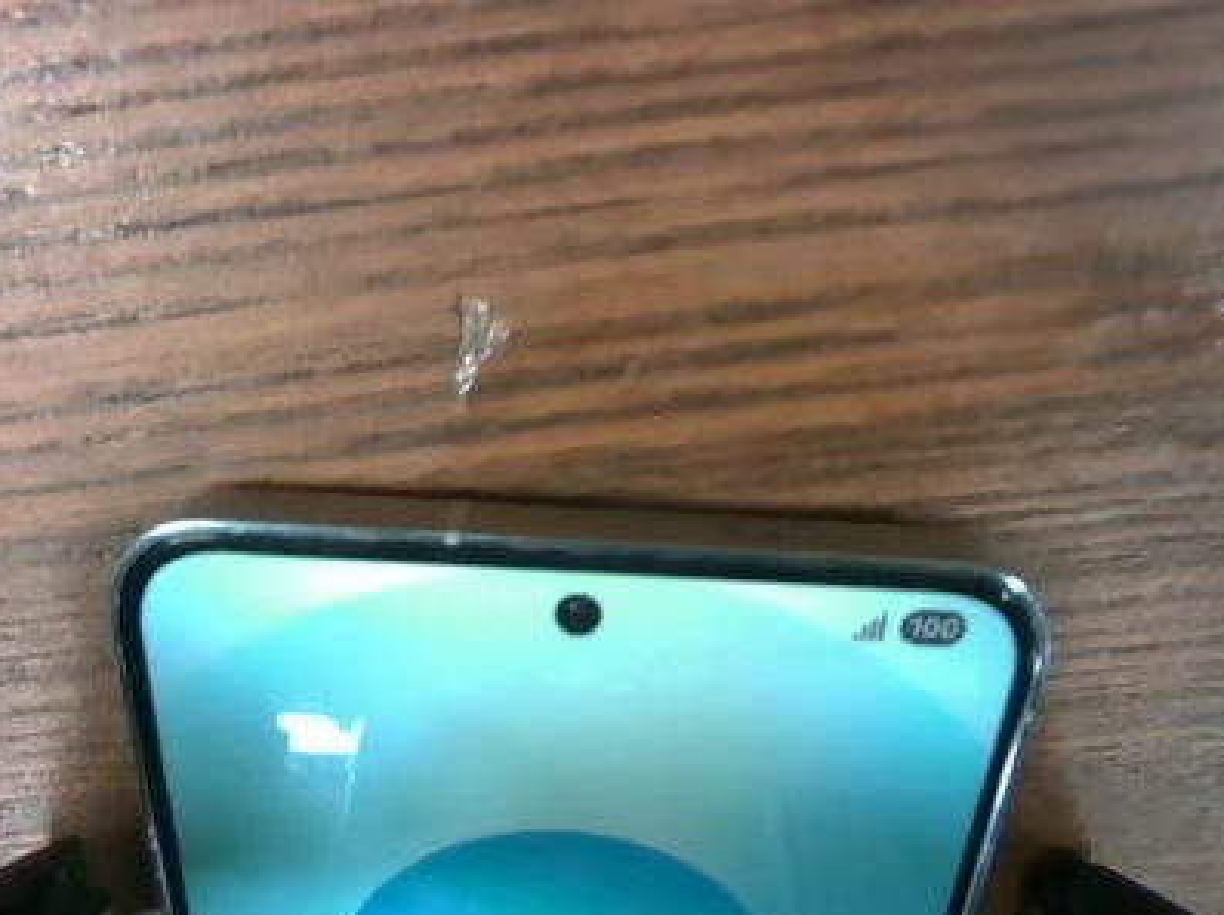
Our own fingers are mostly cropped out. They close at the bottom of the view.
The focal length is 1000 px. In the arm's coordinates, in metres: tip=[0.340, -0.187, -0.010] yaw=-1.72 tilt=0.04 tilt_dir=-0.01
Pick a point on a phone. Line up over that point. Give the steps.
Phone: pixel (575, 753)
Going straight down, the gripper lands at: (571, 911)
Gap right in the image ≈ 0.000 m
Gap up in the image ≈ 0.021 m
Image right, in the arm's axes = (cos(yaw), sin(yaw)) = (cos(-1.72), sin(-1.72)) = (-0.149, -0.989)
Image up, in the arm's axes = (-sin(yaw), cos(yaw)) = (0.989, -0.149)
Move = gap right · image right + gap up · image up = 0.000 · (-0.149, -0.989) + 0.021 · (0.989, -0.149) = (0.021, -0.003) m
New position = tip + move = (0.340, -0.187) + (0.021, -0.003) = (0.361, -0.190) m
Distance to move = √(0.021² + (-0.003)²) = 0.021 m
Lined up before the move (within 0.02 m)? 0.021 ≥ 0.02, so no
